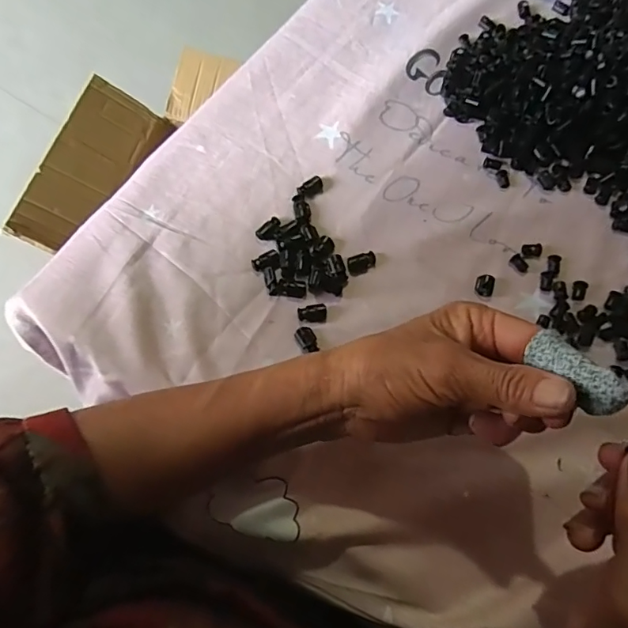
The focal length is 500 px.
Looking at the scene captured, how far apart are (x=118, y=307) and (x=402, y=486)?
0.767 feet

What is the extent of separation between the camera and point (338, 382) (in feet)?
0.849

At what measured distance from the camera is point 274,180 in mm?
406

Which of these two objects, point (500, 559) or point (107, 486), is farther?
point (500, 559)

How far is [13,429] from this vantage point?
282 mm

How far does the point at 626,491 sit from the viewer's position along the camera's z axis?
20.7 cm

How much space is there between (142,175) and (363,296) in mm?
209

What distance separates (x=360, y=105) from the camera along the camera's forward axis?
1.409 feet

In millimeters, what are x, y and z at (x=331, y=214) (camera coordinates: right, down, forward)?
(13, -79, 393)

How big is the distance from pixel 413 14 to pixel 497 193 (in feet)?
0.673

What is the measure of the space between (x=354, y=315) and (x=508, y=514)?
0.165m

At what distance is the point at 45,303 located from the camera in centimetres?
36.5

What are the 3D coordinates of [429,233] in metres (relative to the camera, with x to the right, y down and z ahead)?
(0.090, -0.063, 0.388)

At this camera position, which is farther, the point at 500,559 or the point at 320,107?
the point at 320,107

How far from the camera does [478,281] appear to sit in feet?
1.227

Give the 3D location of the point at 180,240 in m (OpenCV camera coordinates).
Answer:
(-0.103, -0.056, 0.383)

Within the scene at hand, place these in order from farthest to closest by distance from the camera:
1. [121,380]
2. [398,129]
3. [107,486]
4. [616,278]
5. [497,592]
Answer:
[398,129], [616,278], [121,380], [497,592], [107,486]

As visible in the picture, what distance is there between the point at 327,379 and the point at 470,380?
0.236 feet

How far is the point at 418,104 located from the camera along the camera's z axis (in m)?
0.432

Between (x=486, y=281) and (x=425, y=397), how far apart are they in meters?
0.162

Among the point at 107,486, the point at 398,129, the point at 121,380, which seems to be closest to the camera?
the point at 107,486

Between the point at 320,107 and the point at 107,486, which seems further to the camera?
the point at 320,107

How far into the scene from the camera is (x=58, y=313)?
361mm
